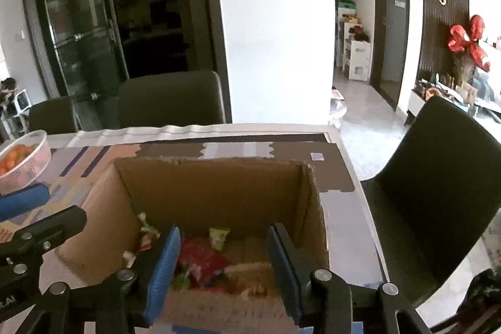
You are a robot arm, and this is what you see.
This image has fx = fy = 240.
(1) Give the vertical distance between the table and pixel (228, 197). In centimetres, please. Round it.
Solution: 10
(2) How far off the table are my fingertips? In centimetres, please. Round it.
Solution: 19
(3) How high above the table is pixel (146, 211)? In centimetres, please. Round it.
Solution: 6
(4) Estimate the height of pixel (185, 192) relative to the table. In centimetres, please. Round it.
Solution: 10
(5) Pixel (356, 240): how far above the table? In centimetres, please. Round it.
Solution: 0
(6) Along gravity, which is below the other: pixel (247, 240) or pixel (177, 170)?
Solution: pixel (247, 240)
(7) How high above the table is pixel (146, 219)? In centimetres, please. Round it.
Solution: 4
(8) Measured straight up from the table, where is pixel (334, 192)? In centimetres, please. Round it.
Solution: 0
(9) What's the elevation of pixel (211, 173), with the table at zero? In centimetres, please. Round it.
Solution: 14
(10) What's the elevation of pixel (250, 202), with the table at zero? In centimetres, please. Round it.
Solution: 9
